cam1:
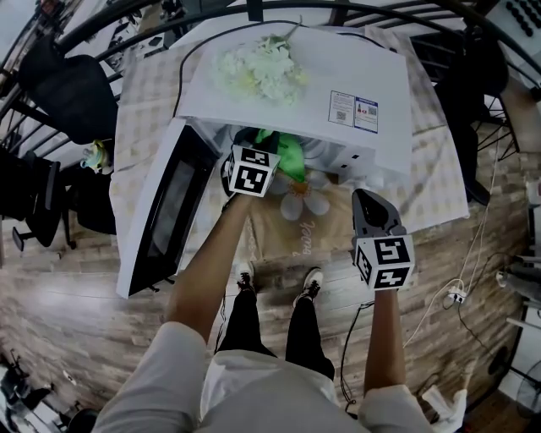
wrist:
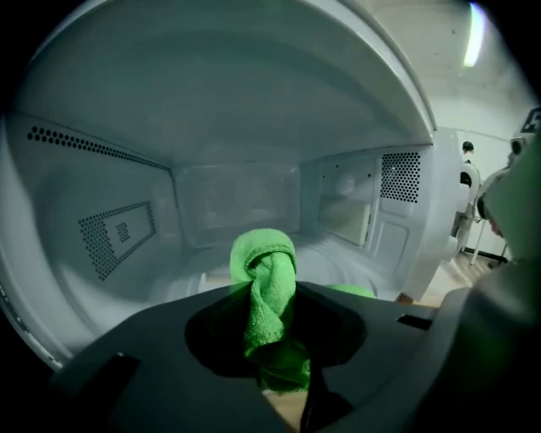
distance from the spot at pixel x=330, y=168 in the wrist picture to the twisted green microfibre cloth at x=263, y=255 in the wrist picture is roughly 20.8 centimetres
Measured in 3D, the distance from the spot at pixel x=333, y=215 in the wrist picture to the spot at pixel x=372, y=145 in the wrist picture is 13.2 centimetres.
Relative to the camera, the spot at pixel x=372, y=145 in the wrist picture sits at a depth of 13.0 centimetres.
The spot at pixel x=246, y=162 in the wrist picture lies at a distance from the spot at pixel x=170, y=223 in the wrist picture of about 18.9 centimetres.
